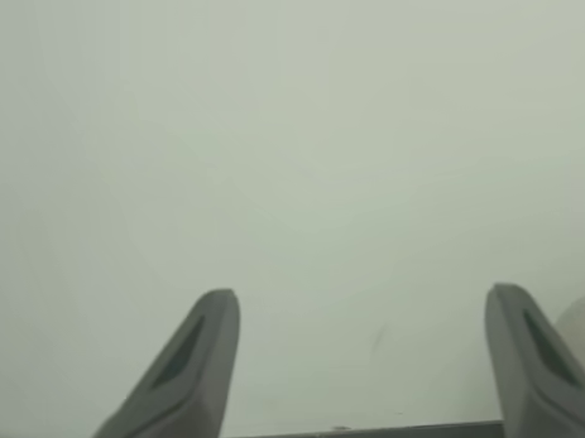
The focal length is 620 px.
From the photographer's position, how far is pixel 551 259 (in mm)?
781

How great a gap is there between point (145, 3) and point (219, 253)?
0.305m

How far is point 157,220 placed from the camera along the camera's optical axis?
856mm

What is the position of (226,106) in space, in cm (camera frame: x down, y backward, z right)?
(-13.2, -79.6, -7.8)

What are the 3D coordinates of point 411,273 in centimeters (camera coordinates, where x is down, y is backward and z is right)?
(7.1, -81.7, 15.7)

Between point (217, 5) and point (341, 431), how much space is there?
594mm

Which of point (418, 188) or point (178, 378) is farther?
point (418, 188)

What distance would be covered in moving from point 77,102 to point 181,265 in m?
0.237

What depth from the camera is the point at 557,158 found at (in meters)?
0.744

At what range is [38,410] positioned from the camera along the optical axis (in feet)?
3.216

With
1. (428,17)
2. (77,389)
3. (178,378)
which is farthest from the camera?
(77,389)

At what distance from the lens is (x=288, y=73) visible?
77.2 centimetres

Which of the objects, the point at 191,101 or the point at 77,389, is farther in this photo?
the point at 77,389

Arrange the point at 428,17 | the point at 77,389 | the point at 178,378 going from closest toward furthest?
the point at 178,378
the point at 428,17
the point at 77,389

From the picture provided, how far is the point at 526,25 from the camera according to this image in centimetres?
71.0

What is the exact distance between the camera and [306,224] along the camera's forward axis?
821 millimetres

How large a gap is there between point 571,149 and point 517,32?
0.147m

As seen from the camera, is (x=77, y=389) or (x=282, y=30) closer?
(x=282, y=30)

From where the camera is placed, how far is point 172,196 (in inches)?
33.15

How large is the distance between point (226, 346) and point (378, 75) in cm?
68.7

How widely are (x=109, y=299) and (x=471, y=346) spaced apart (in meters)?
0.516

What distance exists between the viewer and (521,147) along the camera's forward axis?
74.8 centimetres

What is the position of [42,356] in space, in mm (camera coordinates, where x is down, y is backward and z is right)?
(209, -948, -380)
